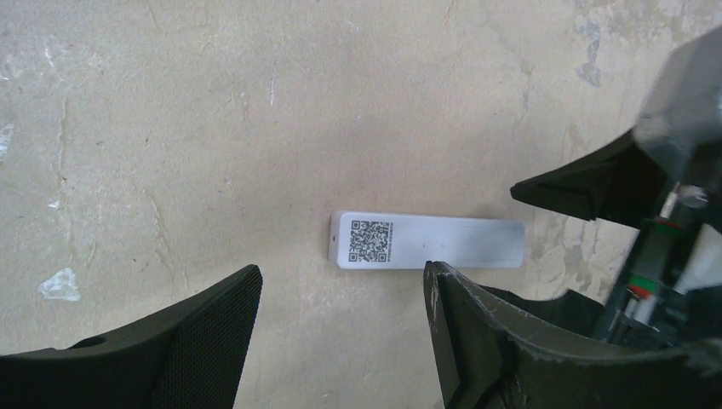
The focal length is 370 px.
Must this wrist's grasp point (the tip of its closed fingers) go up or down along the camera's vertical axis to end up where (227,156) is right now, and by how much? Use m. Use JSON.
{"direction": "up", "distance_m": 0.054}

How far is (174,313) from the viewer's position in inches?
3.56

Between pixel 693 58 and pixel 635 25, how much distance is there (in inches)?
12.96

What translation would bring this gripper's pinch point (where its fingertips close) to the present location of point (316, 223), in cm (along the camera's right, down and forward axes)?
(-2.4, -1.4, 8.7)

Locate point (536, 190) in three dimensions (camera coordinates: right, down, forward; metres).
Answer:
(0.112, -0.011, 0.241)

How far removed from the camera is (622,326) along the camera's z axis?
0.410 ft

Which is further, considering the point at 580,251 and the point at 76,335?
the point at 580,251

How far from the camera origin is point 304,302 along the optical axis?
0.771 ft

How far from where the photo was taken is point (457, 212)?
0.912 ft

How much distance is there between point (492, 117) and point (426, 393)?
0.22 metres

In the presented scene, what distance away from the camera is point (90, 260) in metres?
0.19

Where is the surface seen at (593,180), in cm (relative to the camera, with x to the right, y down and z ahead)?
(12.8, -1.5, 20.4)

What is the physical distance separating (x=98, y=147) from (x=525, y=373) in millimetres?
217

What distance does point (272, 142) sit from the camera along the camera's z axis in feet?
0.73

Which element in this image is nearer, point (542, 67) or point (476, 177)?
point (476, 177)

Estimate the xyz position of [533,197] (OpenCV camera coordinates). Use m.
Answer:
(0.114, -0.007, 0.250)

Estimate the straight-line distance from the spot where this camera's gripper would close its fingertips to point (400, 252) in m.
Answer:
0.09

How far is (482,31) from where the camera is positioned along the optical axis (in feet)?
0.92

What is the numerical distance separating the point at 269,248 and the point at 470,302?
15.4 cm

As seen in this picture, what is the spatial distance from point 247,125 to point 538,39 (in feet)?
0.81

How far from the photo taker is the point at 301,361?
0.24 m

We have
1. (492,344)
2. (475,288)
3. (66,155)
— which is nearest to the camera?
(492,344)

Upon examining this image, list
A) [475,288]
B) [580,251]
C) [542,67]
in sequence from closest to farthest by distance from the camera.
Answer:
[475,288] → [542,67] → [580,251]

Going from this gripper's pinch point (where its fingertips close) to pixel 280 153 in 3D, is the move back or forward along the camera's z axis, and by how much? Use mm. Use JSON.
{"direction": "forward", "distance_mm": 76}

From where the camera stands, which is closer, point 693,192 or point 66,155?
point 693,192

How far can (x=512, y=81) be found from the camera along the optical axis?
293 millimetres

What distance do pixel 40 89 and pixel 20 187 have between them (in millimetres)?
49
